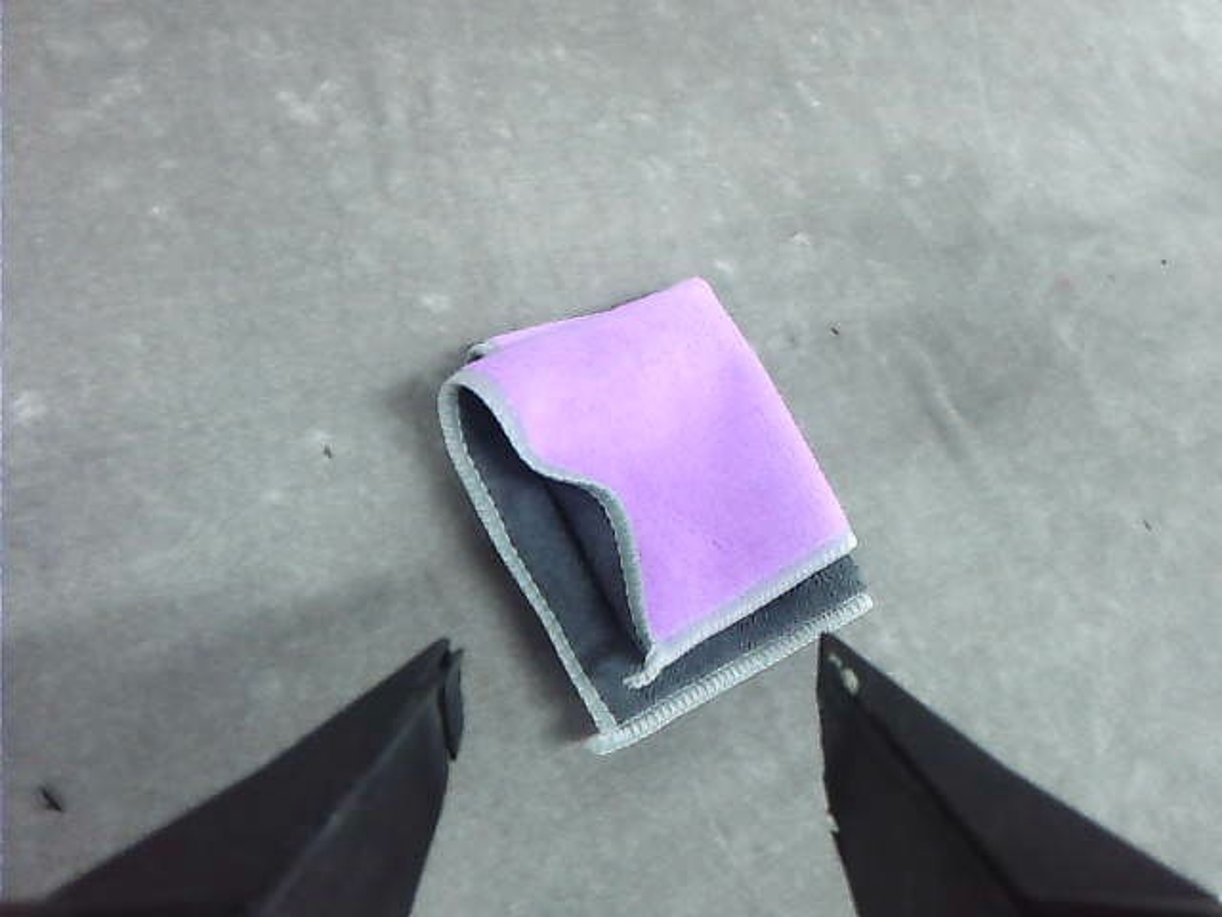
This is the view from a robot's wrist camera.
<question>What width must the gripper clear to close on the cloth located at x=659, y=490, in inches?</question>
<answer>Somewhere near 4.5 in.</answer>
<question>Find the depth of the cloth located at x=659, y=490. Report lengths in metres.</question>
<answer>0.281 m.</answer>
